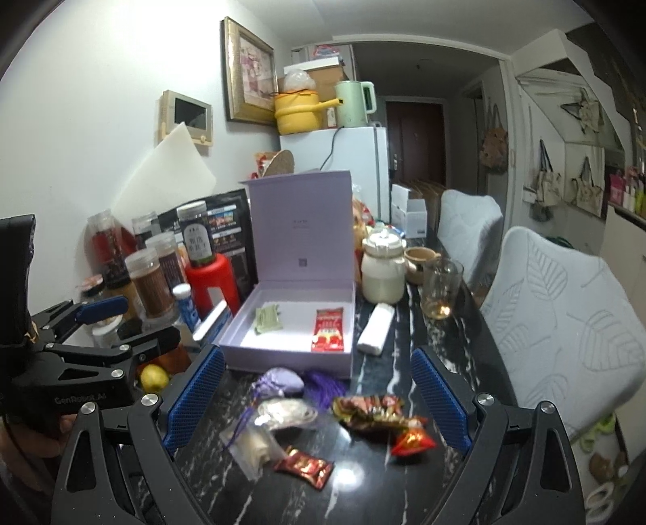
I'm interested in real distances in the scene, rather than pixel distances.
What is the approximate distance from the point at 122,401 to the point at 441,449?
0.336 m

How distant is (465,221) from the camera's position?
2.390ft

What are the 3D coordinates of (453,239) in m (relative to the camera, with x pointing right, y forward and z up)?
(0.490, 0.796, 0.132)

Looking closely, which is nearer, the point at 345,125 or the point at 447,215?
the point at 447,215

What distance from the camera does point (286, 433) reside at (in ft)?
0.941

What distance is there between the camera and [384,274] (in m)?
0.488

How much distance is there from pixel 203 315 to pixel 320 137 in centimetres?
95.0

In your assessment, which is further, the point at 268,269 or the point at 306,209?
the point at 268,269

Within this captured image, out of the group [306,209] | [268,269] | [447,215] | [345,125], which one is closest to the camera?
[306,209]

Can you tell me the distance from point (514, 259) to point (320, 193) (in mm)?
438

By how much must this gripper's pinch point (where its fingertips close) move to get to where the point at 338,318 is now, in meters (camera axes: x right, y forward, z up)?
(0.040, 0.364, -0.048)

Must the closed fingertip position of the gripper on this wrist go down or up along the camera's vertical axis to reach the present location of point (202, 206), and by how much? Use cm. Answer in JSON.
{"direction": "up", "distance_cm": 16.1}

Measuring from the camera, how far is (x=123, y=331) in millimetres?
335

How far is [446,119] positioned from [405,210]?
10.831ft

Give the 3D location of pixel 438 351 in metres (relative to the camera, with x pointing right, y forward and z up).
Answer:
(0.216, 0.393, -0.134)

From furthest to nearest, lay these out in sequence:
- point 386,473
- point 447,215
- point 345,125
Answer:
point 345,125 → point 447,215 → point 386,473

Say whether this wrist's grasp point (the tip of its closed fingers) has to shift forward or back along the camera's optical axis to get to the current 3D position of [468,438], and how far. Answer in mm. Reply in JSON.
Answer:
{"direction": "back", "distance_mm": 74}

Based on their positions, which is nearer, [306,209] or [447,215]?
[306,209]

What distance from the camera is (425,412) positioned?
29.0 cm

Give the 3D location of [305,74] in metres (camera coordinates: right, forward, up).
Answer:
(-0.053, 0.829, 0.881)

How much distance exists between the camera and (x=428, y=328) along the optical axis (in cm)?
45.1

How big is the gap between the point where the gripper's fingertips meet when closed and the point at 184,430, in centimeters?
8.1

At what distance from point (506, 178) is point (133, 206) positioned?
7.672 ft

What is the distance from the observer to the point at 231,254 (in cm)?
54.2

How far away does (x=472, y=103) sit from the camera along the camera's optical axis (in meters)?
2.082

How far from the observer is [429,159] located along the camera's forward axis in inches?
129.06

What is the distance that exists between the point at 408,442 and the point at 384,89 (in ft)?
12.443
